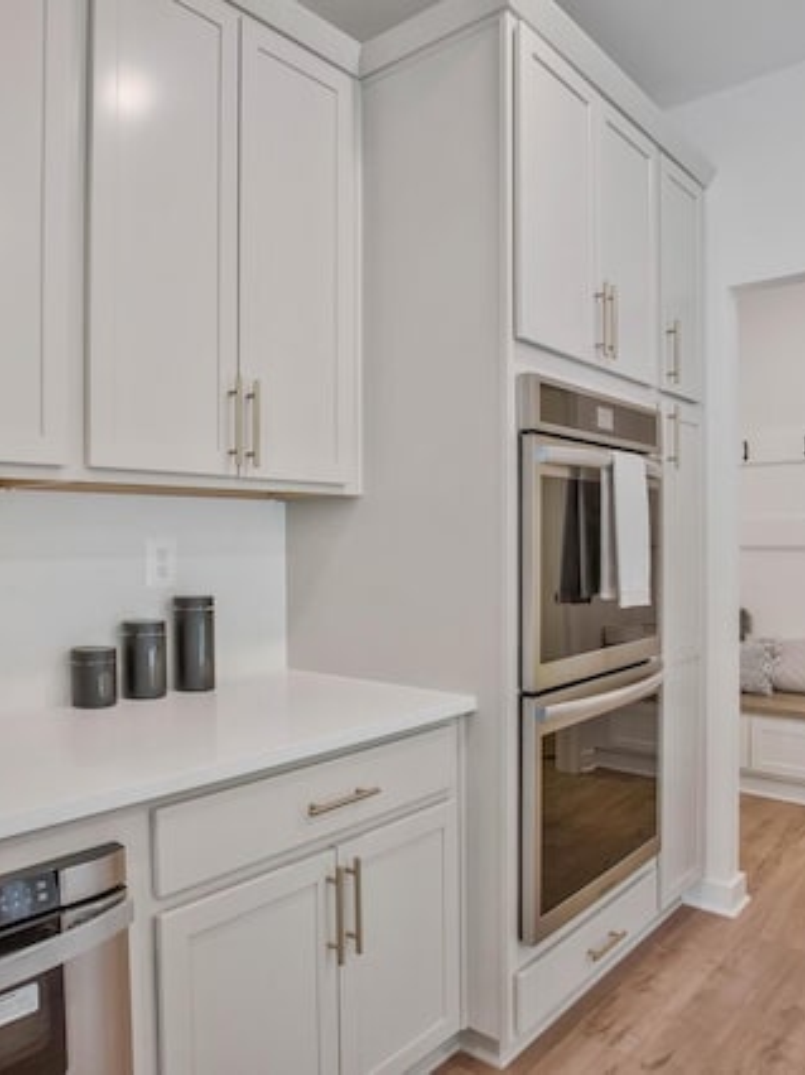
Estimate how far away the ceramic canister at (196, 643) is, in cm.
196.0
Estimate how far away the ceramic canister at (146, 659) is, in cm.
185.5
